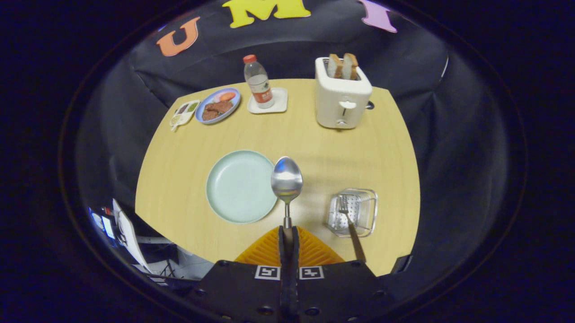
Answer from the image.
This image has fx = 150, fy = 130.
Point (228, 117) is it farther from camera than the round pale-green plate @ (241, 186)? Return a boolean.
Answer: true
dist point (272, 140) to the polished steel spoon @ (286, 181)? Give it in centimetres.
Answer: Straight line: 28.0 cm.
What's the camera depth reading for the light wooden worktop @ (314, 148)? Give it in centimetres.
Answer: The light wooden worktop @ (314, 148) sits about 38.5 cm away.
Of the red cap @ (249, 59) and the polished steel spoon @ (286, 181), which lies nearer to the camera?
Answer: The polished steel spoon is closest.
